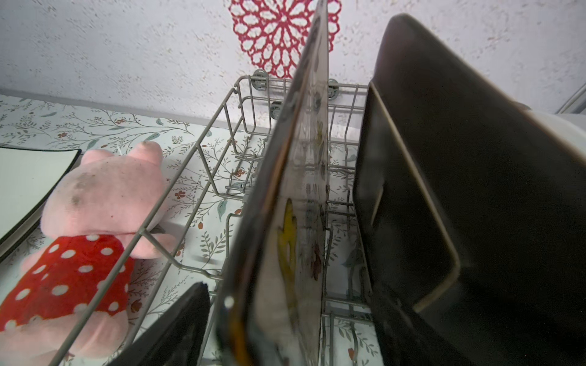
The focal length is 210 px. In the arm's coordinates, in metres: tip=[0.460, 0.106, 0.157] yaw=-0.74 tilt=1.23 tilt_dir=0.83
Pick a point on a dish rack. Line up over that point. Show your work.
Dish rack: at (349, 305)
Where the gripper would land: (287, 343)
Error right in the image ≈ 0.064 m
Error up in the image ≈ 0.029 m
Image right, in the arm's axes = (cos(yaw), sin(yaw)) = (cos(-0.74), sin(-0.74)) = (0.738, -0.674)
Image up, in the arm's axes = (-sin(yaw), cos(yaw)) = (0.674, 0.738)
Move = error right × image right + error up × image up = 0.064 × (0.738, -0.674) + 0.029 × (0.674, 0.738) = (0.067, -0.022) m
Target = tip + move = (0.460, 0.106) + (0.067, -0.022) = (0.527, 0.084) m
Distance to move = √(0.067² + (-0.022)²) = 0.071 m
Lined up to begin with (within 0.02 m)? 0.071 ≥ 0.02, so no
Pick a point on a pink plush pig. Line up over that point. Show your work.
Pink plush pig: at (100, 202)
Where the gripper would land: (287, 343)
Error right in the image ≈ -0.185 m
Error up in the image ≈ 0.097 m
Image right, in the arm's axes = (cos(yaw), sin(yaw)) = (cos(-0.74), sin(-0.74)) = (0.738, -0.674)
Image up, in the arm's axes = (-sin(yaw), cos(yaw)) = (0.674, 0.738)
Move = error right × image right + error up × image up = -0.185 × (0.738, -0.674) + 0.097 × (0.674, 0.738) = (-0.071, 0.196) m
Target = tip + move = (0.460, 0.106) + (-0.071, 0.196) = (0.389, 0.302) m
Distance to move = √((-0.071)² + 0.196²) = 0.208 m
Lined up to begin with (within 0.02 m)? 0.208 ≥ 0.02, so no
